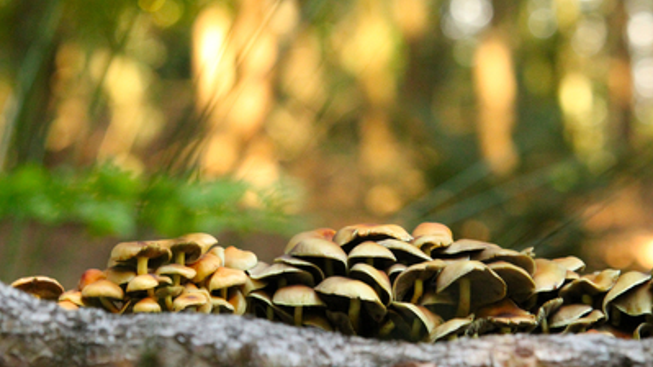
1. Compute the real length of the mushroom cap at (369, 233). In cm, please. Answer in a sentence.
The length of the mushroom cap at (369, 233) is about 4.0 cm.
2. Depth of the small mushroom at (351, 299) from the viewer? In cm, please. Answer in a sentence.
In this image, the depth of the small mushroom at (351, 299) is roughly 40.5 cm.
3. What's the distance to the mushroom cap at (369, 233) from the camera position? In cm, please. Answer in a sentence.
Measured from the camera, the mushroom cap at (369, 233) is 41.5 cm away.
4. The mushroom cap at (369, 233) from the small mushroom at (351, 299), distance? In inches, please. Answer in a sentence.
A straight line from the mushroom cap at (369, 233) to the small mushroom at (351, 299) would be 1.5 in long.
